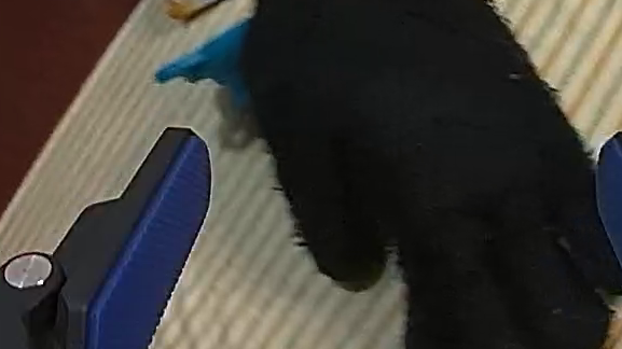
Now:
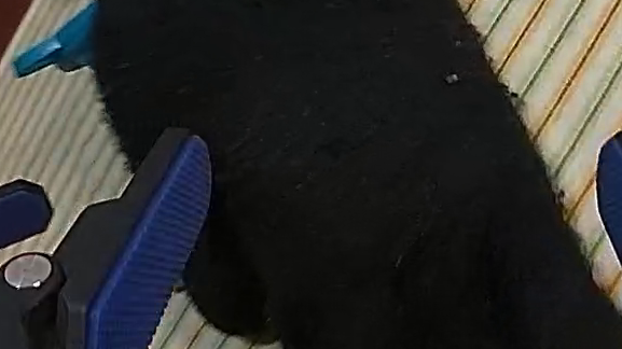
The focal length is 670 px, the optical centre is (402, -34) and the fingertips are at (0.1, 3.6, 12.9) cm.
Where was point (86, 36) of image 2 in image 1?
[230, 52]
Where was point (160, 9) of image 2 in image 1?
[293, 32]
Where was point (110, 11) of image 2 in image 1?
[253, 33]
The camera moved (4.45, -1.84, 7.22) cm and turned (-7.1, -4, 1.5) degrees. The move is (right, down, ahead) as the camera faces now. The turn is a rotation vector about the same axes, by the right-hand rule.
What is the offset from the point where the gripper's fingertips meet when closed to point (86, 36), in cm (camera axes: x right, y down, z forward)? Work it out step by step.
Same point in image 1: (230, 52)
Lens distortion: too large to triangulate
Depth ≈ 17.8 cm
Right of the camera ≈ -9.1 cm
Down from the camera ≈ 2.0 cm
Offset = (right, down, depth) - fingertips = (-9.1, 2.0, 17.8) - (0.1, 3.6, 12.9) = (-9.2, -1.6, 4.9) cm
Is that point where the fingertips would close? no
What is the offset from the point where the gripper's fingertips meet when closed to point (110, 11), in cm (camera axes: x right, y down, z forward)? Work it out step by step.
Same point in image 1: (253, 33)
Lens distortion: too large to triangulate
Depth ≈ 16.8 cm
Right of the camera ≈ -7.9 cm
Down from the camera ≈ 1.2 cm
Offset = (right, down, depth) - fingertips = (-7.9, 1.2, 16.8) - (0.1, 3.6, 12.9) = (-8.0, -2.4, 3.9) cm
Is that point where the fingertips would close? no
